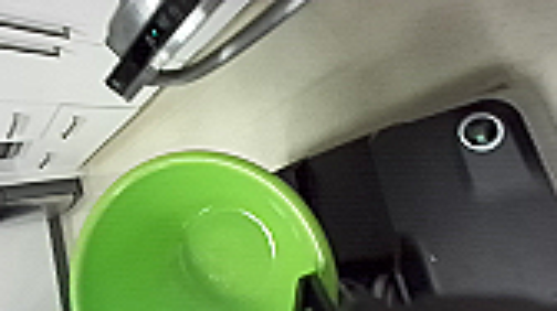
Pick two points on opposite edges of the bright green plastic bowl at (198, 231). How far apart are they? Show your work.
Physical size ≈ 14.1 cm
Endpoints: (81, 231), (319, 231)
Size in pixels = 319 - 81 = 238 px
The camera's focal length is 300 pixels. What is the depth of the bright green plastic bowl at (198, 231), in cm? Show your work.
Depth = focal length * physical size / size in pixels = 300 * 14.1 / 238 = 17.8 cm
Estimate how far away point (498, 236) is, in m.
0.42
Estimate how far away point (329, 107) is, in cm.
91.7
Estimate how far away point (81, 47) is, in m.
1.00
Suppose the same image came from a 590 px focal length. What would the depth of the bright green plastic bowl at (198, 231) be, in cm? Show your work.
Depth = focal length * physical size / size in pixels = 590 * 14.1 / 238 = 35.0 cm
